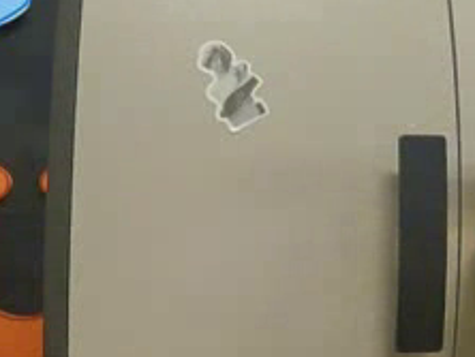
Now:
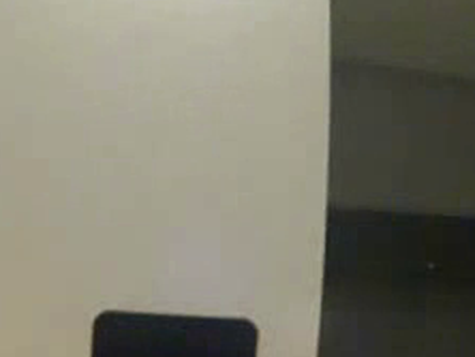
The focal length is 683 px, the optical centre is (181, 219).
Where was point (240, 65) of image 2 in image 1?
[421, 63]
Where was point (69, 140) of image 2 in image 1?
[367, 91]
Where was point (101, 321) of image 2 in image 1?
[400, 141]
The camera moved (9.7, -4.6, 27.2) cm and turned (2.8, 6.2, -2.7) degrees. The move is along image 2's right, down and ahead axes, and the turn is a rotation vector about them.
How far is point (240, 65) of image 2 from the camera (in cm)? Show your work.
Same point in image 1: (421, 63)
Lens distortion: too large to triangulate
Depth by eye ≈ 15.1 cm
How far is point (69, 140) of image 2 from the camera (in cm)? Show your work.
Same point in image 1: (367, 91)
Lens distortion: too large to triangulate
Depth by eye ≈ 14.5 cm
